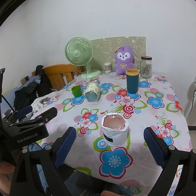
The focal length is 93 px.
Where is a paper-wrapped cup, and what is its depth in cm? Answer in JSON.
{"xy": [115, 131], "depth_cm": 20.2}
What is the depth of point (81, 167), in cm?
19.4
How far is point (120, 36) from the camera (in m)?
0.572
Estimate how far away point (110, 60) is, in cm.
71.4
